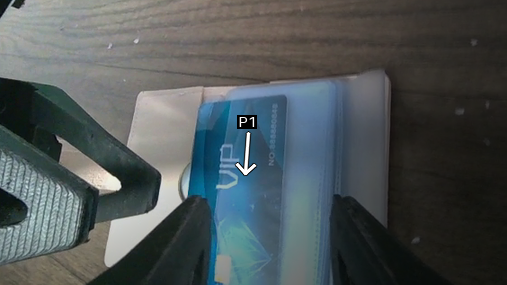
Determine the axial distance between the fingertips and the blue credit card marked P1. That'd be 5.5 cm.
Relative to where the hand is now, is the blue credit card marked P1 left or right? left
